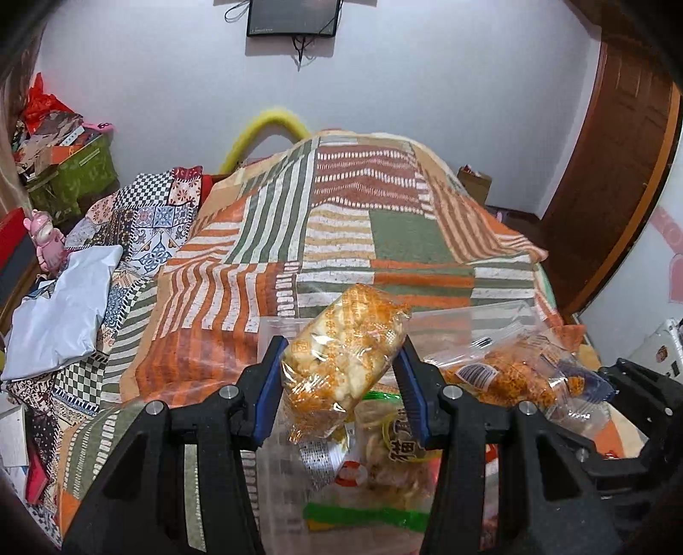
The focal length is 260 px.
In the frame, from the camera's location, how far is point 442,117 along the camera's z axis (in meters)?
1.20

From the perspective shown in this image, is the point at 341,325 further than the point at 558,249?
No

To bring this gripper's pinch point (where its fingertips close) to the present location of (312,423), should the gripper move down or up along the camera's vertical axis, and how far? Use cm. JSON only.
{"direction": "down", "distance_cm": 1.8}

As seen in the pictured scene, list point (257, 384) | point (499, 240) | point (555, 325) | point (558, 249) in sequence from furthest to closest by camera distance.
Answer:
1. point (558, 249)
2. point (499, 240)
3. point (555, 325)
4. point (257, 384)

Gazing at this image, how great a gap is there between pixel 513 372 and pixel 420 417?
0.323 ft

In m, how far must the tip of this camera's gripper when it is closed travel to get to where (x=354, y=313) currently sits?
0.04

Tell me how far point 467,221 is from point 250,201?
35.5 cm

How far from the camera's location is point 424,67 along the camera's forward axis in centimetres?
97.9

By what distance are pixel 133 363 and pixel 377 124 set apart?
4.603ft

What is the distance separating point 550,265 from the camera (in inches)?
59.12

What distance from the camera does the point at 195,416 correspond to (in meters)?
0.06

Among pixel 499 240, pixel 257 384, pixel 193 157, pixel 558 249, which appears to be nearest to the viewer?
pixel 257 384

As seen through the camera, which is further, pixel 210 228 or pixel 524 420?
pixel 210 228

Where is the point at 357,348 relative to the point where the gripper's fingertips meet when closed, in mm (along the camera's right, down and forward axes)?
(6, -10, -41)

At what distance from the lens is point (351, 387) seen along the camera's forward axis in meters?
0.08

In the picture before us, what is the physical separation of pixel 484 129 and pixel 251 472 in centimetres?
179.1

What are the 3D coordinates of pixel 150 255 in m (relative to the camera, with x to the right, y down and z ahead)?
(-0.537, -0.058, 0.587)

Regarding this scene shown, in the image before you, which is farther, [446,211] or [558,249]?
[558,249]

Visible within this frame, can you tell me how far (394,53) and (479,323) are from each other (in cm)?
131.7

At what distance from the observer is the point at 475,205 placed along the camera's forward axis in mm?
473

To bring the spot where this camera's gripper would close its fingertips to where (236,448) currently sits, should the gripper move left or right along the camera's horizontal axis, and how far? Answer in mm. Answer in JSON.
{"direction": "left", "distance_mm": 29}

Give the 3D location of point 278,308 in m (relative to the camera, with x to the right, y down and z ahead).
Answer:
(-0.059, 0.030, 0.238)

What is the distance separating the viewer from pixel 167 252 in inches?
23.68

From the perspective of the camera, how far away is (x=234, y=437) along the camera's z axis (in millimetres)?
61

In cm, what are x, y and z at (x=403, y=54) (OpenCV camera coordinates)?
(30.1, -109.2, 92.7)

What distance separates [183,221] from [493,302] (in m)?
0.75

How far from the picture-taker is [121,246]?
54.0 cm
